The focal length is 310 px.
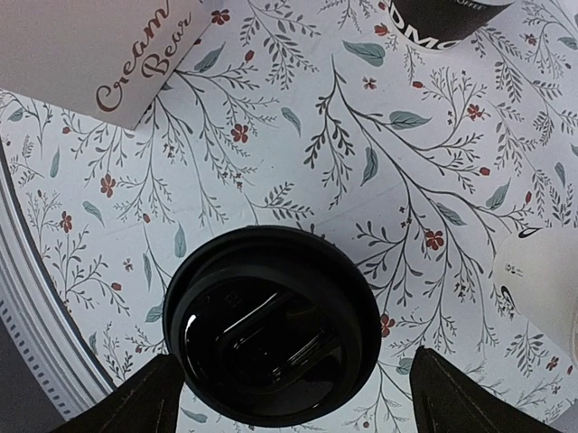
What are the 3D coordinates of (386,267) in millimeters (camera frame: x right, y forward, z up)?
(70, 216, -39)

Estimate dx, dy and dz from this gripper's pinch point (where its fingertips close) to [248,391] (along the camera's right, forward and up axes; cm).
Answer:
(-1.7, 0.9, -1.4)

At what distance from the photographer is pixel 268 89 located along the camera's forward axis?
0.21 m

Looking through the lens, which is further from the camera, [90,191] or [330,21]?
[90,191]

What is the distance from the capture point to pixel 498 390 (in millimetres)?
214

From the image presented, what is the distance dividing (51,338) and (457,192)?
0.41 m

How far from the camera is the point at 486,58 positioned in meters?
0.20

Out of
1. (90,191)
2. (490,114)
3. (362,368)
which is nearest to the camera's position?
(362,368)

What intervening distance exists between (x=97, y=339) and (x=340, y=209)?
254mm

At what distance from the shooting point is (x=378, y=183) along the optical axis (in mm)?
212

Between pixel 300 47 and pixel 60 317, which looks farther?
pixel 60 317

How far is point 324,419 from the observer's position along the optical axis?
0.23 meters

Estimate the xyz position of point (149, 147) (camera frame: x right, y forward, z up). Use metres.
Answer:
(-0.112, 0.223, 0.053)

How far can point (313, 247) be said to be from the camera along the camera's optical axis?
105 millimetres

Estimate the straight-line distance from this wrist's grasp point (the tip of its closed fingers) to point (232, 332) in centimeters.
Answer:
2.5

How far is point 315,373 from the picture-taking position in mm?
99

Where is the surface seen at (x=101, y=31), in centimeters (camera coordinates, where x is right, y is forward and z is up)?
(-10.6, 12.9, 10.3)

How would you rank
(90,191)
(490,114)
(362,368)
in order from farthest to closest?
(90,191) → (490,114) → (362,368)

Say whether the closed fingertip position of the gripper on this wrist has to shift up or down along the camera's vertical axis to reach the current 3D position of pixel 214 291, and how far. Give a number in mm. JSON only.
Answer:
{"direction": "up", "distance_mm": 26}

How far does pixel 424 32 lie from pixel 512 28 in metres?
0.12

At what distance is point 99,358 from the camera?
9.52 inches

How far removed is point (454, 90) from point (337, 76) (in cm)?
9.3

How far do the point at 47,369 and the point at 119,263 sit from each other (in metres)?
0.20

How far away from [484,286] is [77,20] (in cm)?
32.5

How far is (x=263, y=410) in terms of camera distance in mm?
103

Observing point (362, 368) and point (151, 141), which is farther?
point (151, 141)

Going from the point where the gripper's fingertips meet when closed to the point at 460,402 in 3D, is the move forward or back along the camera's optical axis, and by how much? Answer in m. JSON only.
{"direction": "back", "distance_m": 0.031}
